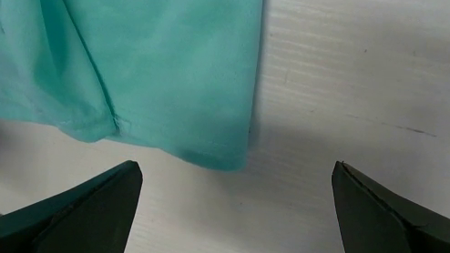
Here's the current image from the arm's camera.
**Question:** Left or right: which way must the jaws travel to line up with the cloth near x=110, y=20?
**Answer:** Left.

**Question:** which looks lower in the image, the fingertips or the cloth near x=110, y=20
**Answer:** The fingertips.

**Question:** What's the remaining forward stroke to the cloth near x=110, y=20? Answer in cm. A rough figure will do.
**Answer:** 7 cm.

